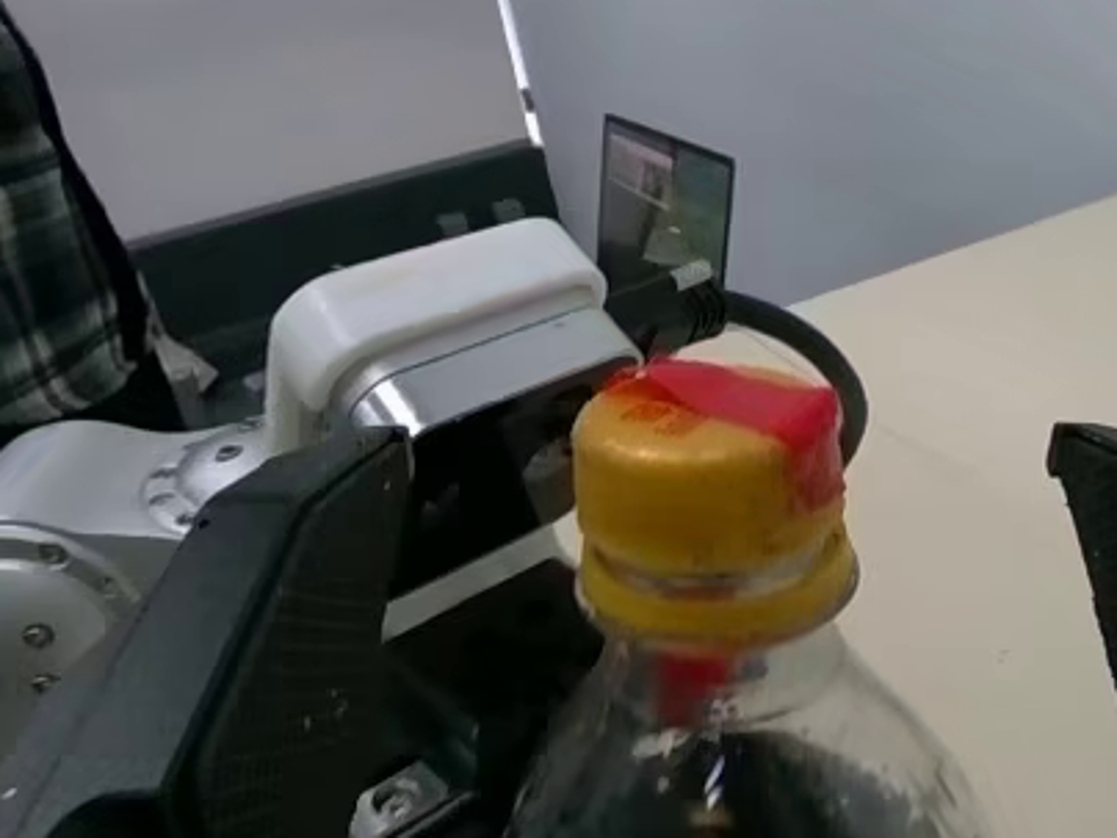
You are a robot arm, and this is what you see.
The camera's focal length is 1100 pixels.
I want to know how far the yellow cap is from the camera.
About 93 mm
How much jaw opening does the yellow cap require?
About 24 mm
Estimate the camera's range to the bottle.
About 111 mm
